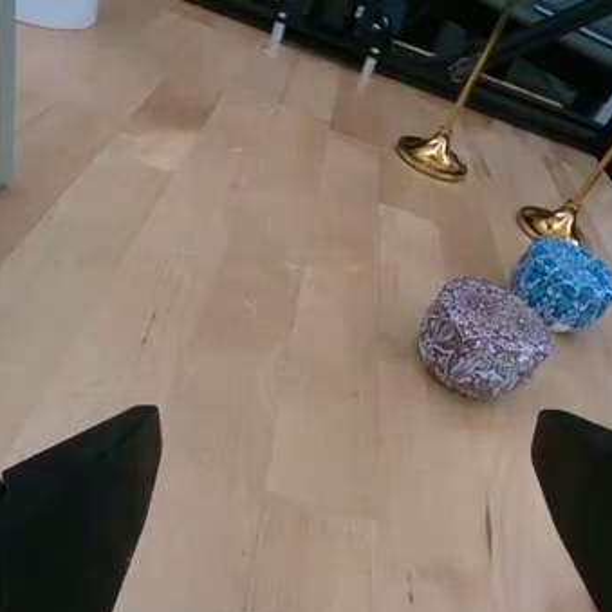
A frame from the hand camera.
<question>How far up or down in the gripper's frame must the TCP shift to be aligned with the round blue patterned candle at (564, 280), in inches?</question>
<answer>down: 1.6</answer>
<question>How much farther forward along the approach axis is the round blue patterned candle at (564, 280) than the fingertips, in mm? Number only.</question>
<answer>259</answer>
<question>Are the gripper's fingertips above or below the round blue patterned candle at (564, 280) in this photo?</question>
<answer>below</answer>
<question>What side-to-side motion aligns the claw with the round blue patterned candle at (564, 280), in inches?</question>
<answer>right: 6.3</answer>
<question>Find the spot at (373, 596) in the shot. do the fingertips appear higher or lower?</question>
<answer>higher</answer>
